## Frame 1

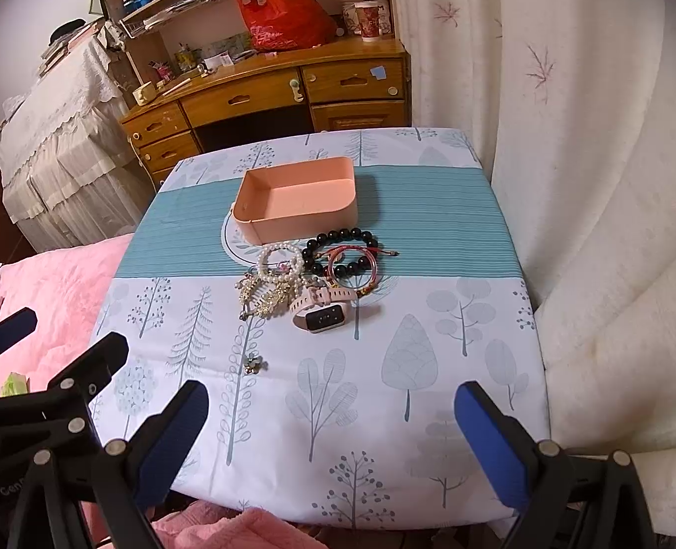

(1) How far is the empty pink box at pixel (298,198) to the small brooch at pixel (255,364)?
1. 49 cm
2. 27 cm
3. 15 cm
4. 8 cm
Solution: 2
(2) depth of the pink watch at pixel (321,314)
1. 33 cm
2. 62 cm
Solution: 1
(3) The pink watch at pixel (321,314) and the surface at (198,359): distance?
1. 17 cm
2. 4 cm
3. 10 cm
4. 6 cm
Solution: 1
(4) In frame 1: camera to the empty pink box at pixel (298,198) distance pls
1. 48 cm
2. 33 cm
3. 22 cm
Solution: 1
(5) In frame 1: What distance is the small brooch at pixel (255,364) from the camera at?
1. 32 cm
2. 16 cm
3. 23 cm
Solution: 1
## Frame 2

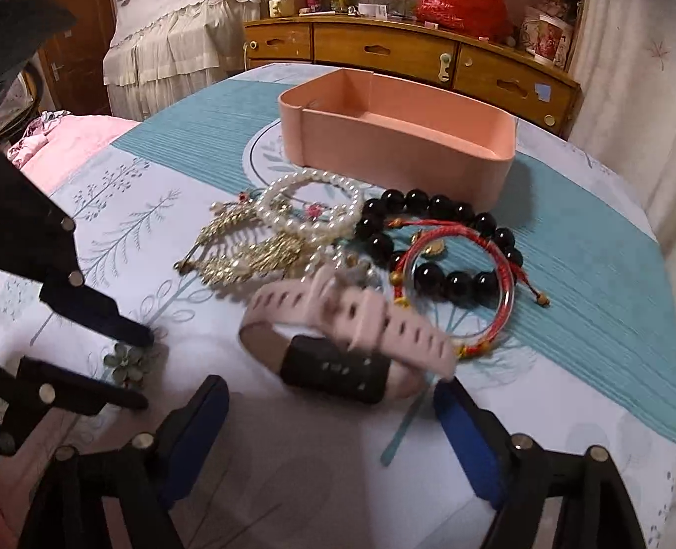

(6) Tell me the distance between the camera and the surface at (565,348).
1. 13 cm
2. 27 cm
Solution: 1
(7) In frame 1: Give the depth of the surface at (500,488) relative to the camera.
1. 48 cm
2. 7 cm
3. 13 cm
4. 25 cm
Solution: 2
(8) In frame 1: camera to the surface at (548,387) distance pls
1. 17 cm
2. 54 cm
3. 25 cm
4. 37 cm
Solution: 3
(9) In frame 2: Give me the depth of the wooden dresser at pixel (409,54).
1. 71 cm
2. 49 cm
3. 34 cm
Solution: 1
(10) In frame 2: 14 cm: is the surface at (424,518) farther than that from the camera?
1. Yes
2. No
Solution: 2
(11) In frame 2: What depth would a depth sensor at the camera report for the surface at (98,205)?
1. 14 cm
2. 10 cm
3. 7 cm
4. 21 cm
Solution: 4
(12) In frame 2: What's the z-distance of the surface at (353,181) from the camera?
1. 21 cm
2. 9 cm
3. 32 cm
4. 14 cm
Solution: 1
